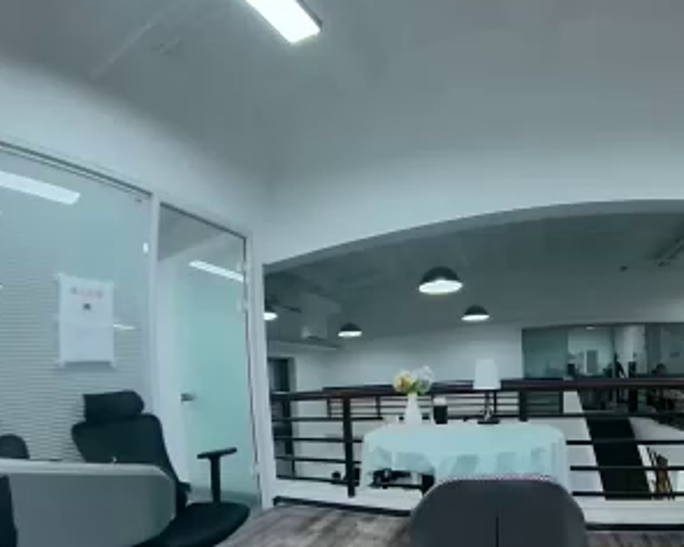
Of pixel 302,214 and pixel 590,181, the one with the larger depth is pixel 302,214.
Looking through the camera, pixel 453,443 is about 1.25 m away.
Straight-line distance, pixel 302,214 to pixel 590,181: 2.21 m.
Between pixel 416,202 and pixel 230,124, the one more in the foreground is pixel 416,202.
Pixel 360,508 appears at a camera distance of 2.22 m.
